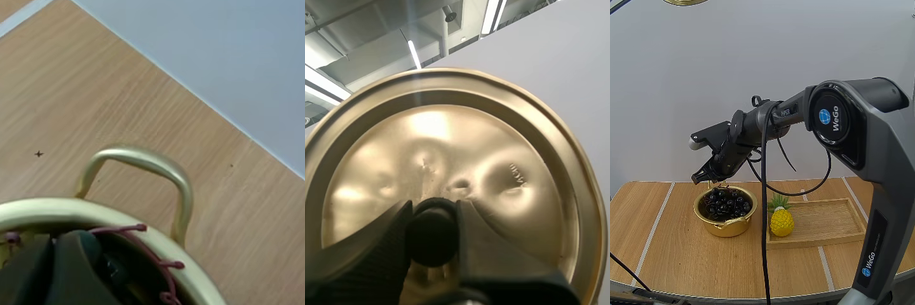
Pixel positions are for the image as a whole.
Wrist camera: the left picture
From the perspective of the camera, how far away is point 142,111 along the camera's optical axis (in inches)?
10.95

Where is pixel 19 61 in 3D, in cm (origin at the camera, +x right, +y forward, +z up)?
(-10.4, 27.9, 7.1)

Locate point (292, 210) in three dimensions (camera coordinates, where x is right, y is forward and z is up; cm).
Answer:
(9.3, 26.6, -3.9)

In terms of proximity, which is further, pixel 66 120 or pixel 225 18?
pixel 66 120

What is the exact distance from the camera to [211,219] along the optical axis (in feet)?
0.83

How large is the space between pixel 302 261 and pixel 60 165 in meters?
0.17

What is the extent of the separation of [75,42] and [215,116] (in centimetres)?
12.6

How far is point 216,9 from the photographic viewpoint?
0.736 feet

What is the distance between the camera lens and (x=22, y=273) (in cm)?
8.2

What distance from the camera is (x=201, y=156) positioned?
27.1 cm

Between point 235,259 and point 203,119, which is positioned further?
point 203,119

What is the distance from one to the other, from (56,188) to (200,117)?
0.12 m

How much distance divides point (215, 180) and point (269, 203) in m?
0.04

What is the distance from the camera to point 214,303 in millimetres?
158

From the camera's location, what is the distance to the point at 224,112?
285 millimetres

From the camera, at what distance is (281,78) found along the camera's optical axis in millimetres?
229

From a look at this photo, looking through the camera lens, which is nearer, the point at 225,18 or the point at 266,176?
the point at 225,18
